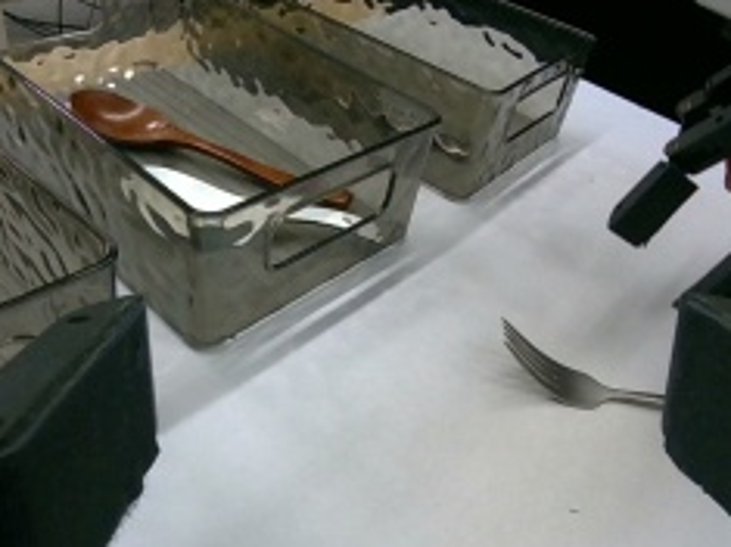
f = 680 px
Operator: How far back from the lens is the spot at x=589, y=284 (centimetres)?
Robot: 38.7 centimetres
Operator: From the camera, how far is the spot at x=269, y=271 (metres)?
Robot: 0.297 metres
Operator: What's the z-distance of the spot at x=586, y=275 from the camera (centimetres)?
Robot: 39.3 centimetres
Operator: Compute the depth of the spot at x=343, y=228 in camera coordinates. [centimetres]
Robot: 32.9 centimetres
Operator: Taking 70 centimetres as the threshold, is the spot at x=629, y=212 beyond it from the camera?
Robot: no
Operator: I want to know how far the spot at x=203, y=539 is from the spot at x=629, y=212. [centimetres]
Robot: 23.9 centimetres
